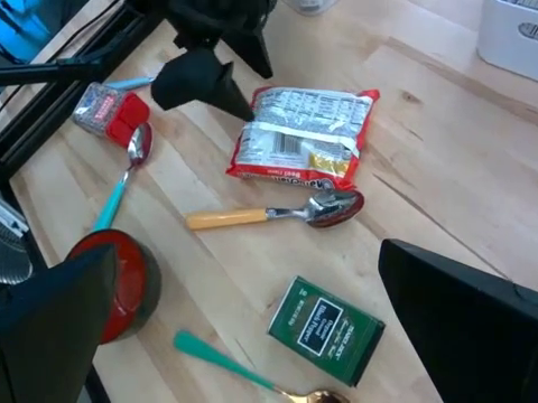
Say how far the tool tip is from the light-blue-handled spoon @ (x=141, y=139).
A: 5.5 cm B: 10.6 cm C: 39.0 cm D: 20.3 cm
C: 39.0 cm
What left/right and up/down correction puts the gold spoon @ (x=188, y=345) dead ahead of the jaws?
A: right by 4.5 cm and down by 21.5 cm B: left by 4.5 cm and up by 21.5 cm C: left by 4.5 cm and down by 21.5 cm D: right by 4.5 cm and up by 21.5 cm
C: left by 4.5 cm and down by 21.5 cm
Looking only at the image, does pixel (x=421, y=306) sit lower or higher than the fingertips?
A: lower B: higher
A: lower
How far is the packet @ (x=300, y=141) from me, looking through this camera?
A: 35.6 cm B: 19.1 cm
A: 35.6 cm
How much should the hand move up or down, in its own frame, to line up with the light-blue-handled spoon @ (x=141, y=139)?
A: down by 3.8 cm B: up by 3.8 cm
A: down by 3.8 cm
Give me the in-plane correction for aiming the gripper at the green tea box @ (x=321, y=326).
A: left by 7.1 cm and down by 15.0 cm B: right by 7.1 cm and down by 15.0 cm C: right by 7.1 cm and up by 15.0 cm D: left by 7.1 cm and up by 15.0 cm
B: right by 7.1 cm and down by 15.0 cm
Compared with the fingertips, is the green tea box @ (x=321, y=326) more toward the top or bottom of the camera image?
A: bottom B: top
A: bottom
